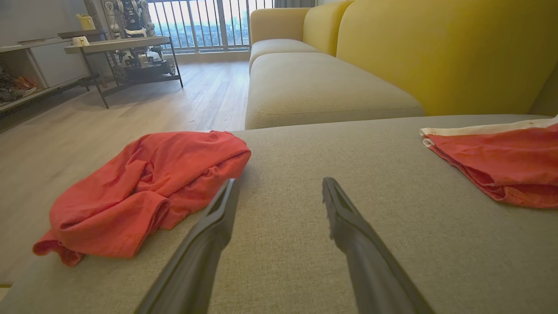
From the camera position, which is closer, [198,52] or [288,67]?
[288,67]

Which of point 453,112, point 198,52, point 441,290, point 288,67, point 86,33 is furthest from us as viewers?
point 198,52

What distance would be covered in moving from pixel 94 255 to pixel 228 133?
19.9 cm

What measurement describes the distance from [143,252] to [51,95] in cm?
299.4

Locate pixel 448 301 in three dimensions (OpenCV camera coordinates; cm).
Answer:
(13.5, 10.8, 16.2)

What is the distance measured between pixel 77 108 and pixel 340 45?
2.154 metres

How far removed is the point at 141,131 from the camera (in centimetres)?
132.2

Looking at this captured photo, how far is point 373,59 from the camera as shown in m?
0.998

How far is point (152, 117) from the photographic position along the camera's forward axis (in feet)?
4.931

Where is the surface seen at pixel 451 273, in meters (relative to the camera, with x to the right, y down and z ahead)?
(0.149, 0.093, 0.178)

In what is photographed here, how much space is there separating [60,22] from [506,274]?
3570 millimetres

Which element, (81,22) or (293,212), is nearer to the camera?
(293,212)

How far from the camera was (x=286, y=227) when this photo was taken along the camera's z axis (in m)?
0.221

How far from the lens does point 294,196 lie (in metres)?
0.255

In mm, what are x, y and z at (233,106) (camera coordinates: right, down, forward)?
(-354, -470, 1667)

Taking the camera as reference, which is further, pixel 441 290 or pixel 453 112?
pixel 453 112

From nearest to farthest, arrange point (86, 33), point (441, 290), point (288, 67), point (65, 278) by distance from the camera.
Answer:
point (441, 290), point (65, 278), point (288, 67), point (86, 33)

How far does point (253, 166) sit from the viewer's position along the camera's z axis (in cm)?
31.0

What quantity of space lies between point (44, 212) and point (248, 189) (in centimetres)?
99.4

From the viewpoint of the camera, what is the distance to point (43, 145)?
119.7cm

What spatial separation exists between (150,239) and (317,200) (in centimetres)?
18.4

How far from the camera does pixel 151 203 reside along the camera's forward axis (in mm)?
216

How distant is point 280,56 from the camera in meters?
1.296
